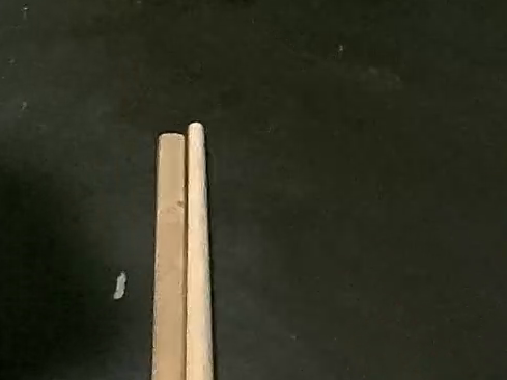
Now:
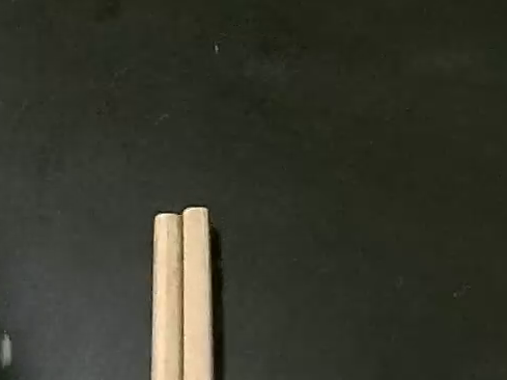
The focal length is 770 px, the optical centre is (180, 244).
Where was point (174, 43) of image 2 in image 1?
[292, 39]
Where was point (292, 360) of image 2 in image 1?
[383, 335]
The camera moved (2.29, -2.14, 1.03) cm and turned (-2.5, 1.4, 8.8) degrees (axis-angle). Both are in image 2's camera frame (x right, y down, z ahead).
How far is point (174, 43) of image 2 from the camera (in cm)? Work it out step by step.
Same point in image 1: (292, 39)
Lens distortion: too large to triangulate
Depth by eye ≈ 25.0 cm
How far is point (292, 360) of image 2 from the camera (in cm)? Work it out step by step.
Same point in image 1: (383, 335)
Lens distortion: too large to triangulate
Depth by eye ≈ 18.6 cm
